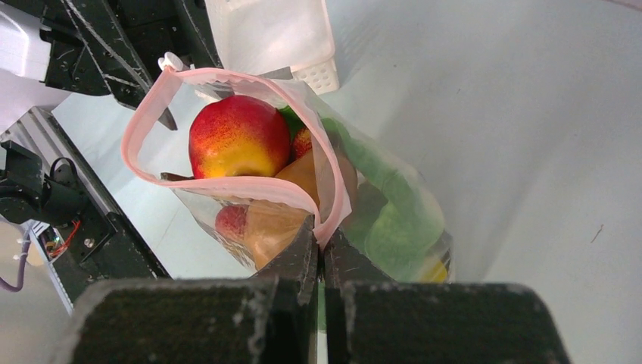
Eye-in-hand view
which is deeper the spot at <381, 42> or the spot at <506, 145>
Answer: the spot at <381, 42>
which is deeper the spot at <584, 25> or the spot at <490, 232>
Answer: the spot at <584, 25>
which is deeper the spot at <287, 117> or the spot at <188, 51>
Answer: the spot at <188, 51>
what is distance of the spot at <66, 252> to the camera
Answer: 509 mm
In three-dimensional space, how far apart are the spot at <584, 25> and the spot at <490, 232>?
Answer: 335 mm
